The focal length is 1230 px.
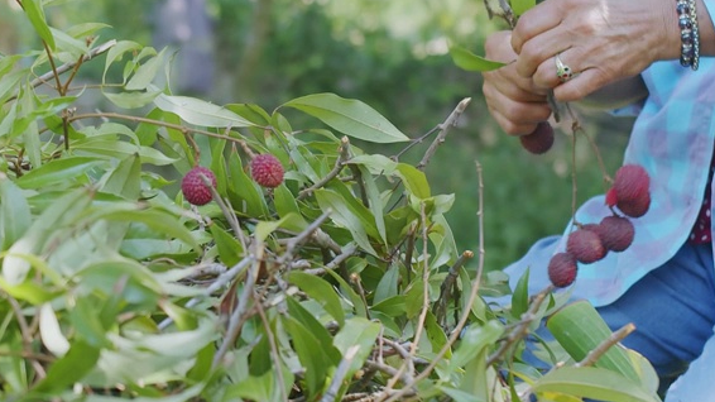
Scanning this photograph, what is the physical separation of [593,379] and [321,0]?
197 inches

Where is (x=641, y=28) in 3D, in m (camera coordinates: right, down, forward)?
(0.29, -0.17, 1.26)

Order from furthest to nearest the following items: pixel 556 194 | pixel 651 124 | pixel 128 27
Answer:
pixel 128 27
pixel 556 194
pixel 651 124

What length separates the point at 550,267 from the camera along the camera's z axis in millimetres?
1237

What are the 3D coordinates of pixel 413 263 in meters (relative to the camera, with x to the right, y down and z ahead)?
(0.05, 0.06, 1.11)

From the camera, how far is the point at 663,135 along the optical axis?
1.57 metres

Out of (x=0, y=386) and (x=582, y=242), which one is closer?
(x=0, y=386)

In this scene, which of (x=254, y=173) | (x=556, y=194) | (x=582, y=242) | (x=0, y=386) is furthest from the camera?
(x=556, y=194)

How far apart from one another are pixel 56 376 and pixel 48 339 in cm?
2

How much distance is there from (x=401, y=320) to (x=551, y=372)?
0.19 m

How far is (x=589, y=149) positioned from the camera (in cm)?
418

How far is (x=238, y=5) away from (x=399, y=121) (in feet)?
3.63

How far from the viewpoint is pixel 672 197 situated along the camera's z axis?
1577mm

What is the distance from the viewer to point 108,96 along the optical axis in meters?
1.10

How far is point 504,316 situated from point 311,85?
156 inches

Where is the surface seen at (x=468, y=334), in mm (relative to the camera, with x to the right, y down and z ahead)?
(85, 103, 949)

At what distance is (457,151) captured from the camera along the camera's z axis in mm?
4203

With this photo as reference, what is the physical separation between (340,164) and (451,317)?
194 mm

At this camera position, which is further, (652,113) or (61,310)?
(652,113)

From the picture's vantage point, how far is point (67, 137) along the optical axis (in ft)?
3.40

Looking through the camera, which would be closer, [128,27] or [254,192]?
[254,192]

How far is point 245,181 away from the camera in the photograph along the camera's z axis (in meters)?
1.08

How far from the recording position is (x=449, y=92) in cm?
469
